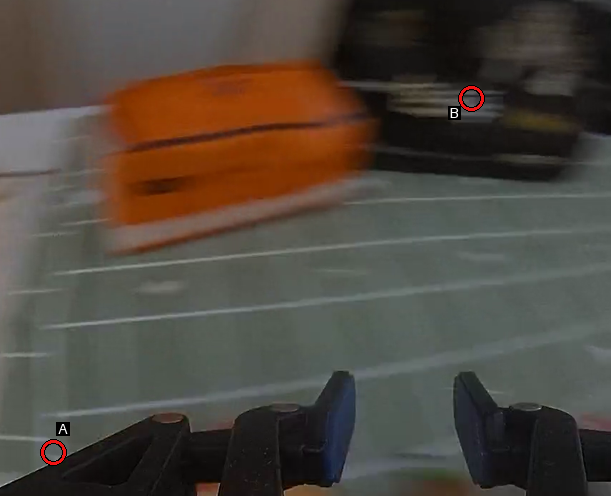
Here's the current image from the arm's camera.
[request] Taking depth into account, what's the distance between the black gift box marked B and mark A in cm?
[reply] 33.8 cm.
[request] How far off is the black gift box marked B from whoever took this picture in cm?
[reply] 36.0 cm.
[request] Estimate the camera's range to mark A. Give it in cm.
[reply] 19.1 cm.
